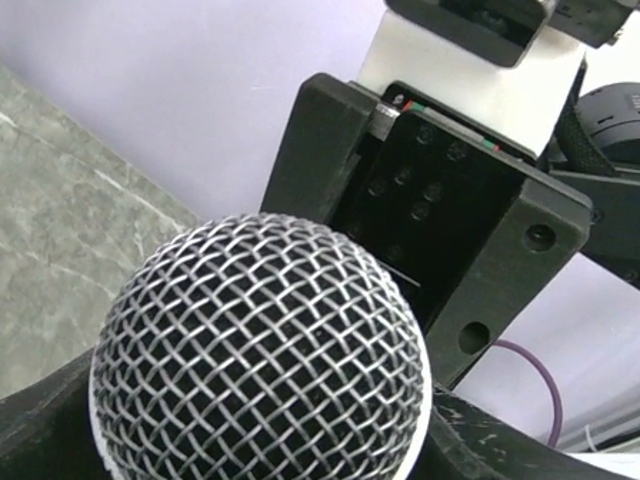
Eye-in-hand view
* **the surface at 493,236 depth estimate:** 17.0 cm
* **the surface at 333,117 vs the surface at 283,352 farther:** The surface at 333,117
* **measured distance the surface at 300,372 to the surface at 333,117:** 10.5 cm
* **the surface at 603,213 distance to camera:** 24.2 cm
* **the surface at 233,72/the surface at 393,249 farther from lens:** The surface at 233,72
* **the surface at 300,372 depth estimate:** 8.3 cm
